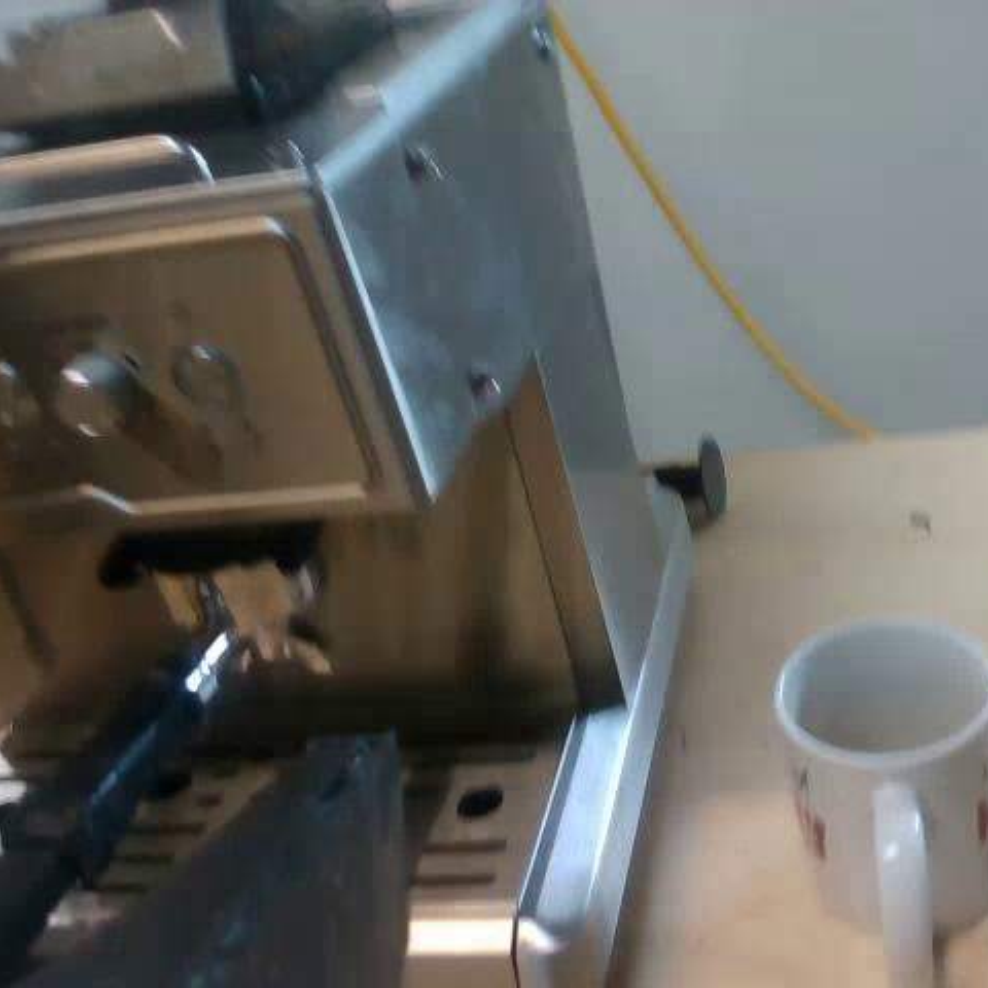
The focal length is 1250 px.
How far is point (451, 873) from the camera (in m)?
0.48
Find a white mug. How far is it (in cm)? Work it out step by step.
Pixel: (884, 700)
Endpoints: (877, 928), (888, 622)
Size in pixels = √((888 - 877)² + (928 - 622)²) = 306 px
True size ≈ 11.7 cm
Depth = focal length × true size / size in pixels = 1250 × 11.7 / 306 = 47.8 cm
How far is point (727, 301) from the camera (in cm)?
128.8
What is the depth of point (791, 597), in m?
0.69
